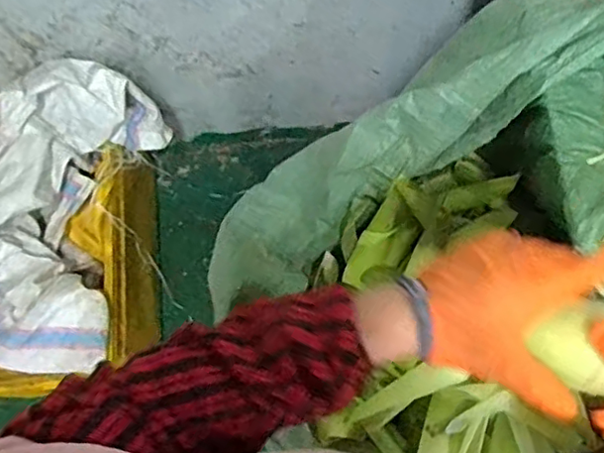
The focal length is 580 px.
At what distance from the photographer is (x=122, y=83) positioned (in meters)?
1.201

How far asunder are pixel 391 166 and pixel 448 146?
3.64 inches

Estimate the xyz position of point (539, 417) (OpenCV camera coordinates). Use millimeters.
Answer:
(265, 214, 605)

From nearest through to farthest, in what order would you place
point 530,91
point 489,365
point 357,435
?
point 489,365, point 530,91, point 357,435

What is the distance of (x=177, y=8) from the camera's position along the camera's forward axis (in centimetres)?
114.8

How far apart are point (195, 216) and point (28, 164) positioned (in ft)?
1.375

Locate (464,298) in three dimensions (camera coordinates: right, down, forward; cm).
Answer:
(10.4, 4.6, 35.9)

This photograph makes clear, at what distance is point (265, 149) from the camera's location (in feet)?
5.125

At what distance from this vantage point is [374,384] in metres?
0.727

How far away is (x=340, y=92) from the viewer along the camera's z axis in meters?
1.376

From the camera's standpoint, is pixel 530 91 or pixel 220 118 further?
pixel 220 118

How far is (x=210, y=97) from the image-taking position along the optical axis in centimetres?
139.8

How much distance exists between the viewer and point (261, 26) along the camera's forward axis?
3.896 feet

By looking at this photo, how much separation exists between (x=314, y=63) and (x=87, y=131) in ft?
1.529

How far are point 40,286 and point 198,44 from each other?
555mm

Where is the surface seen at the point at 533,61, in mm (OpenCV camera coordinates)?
(277, -197, 680)

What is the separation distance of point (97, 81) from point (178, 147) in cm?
36.1

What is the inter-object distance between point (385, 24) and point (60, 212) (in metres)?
0.741

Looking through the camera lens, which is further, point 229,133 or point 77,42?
point 229,133

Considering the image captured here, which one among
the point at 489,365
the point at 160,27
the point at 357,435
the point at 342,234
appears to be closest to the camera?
the point at 489,365

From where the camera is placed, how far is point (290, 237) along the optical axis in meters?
0.878

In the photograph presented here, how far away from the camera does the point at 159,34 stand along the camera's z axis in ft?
3.977
